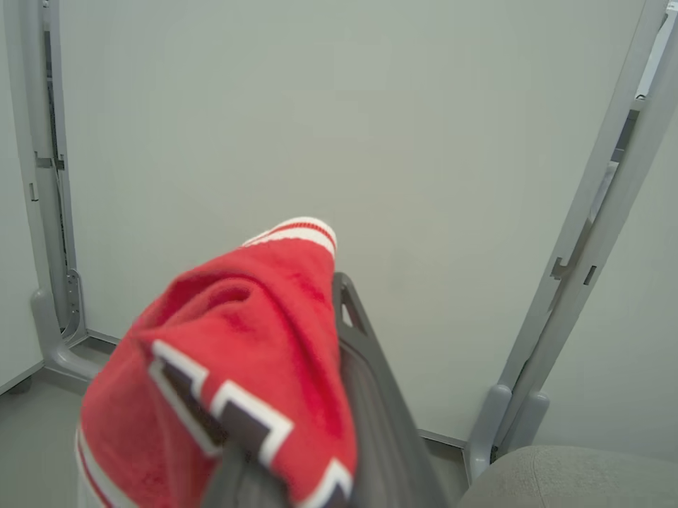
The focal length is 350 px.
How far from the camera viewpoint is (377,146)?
0.589m

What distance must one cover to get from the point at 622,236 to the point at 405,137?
381mm

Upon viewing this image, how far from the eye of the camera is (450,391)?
703 millimetres

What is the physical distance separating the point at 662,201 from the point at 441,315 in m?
0.380

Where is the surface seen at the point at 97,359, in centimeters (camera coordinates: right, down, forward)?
(-60.1, 26.5, 81.3)

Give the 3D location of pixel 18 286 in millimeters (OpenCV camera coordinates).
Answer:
(-614, 63, 606)

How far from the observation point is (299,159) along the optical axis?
61.4 centimetres

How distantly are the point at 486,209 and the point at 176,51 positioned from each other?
1.973 ft

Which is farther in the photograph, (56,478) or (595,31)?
(56,478)

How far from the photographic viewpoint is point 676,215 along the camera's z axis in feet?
1.810

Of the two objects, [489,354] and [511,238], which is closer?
[511,238]

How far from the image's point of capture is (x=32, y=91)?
22.07 inches

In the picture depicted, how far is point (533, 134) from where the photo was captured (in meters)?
0.550

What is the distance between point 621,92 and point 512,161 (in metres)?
0.170

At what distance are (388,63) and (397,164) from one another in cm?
15.6

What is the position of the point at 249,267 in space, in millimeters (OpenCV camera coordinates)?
(-24, 4, 92)

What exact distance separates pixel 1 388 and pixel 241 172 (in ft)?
2.078

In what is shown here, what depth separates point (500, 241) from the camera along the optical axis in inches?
23.86

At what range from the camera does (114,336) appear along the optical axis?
0.810 metres

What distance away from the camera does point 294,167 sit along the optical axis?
62.0 cm

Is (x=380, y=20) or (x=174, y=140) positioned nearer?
(x=380, y=20)
